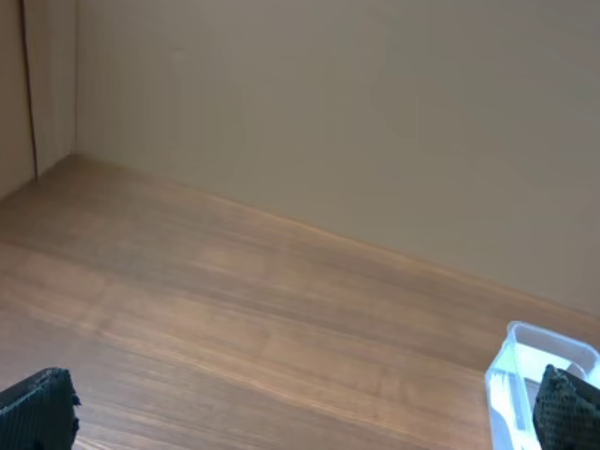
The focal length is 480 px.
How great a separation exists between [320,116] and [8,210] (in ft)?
1.68

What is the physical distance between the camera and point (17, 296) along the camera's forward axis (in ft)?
2.07

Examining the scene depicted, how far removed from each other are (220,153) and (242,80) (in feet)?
0.47

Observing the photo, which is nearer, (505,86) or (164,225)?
(505,86)

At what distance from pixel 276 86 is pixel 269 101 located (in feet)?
0.09

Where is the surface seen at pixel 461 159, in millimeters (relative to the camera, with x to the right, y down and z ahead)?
(255, -104, 758)

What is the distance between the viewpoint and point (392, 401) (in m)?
0.63

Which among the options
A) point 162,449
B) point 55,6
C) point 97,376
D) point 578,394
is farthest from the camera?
point 55,6

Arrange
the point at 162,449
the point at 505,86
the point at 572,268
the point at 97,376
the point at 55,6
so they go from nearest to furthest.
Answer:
1. the point at 162,449
2. the point at 97,376
3. the point at 505,86
4. the point at 55,6
5. the point at 572,268

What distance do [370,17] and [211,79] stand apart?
0.27 m

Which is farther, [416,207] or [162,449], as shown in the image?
[416,207]

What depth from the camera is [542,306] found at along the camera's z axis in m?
0.87

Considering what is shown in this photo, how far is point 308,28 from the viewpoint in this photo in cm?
69.0

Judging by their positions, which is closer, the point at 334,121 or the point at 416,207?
the point at 334,121

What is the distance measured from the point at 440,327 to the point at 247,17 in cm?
55.8

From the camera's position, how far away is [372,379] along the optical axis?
0.65 metres

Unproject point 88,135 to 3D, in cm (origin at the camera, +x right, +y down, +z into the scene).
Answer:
(-38.9, -16.4, 88.8)

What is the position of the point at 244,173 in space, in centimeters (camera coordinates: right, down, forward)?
(-9.9, -9.3, 86.1)

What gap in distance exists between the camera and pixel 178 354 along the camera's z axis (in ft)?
2.02

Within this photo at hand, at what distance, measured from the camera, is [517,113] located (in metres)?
0.70

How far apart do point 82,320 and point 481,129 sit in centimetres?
62.4

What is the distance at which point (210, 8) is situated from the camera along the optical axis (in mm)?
706

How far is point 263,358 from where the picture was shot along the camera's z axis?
63.8 centimetres
